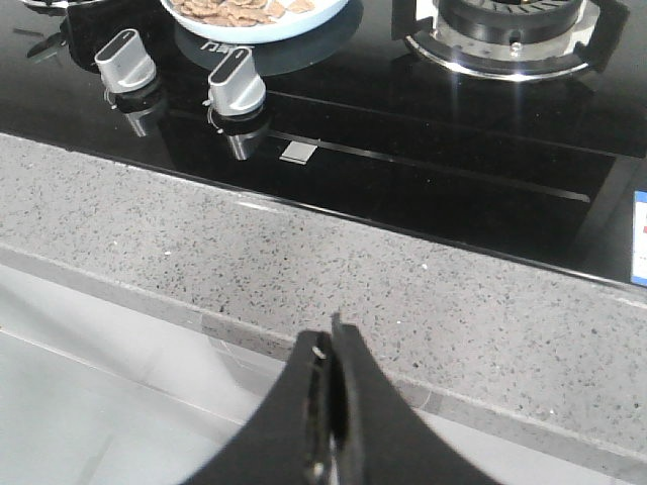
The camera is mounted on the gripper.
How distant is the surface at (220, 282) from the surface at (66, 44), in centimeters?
30.4 cm
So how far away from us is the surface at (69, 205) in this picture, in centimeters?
33.9 cm
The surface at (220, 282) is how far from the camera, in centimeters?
29.4 cm
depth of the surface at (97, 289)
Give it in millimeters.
305 mm
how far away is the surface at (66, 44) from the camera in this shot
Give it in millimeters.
451 mm
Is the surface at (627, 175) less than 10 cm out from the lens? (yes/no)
no
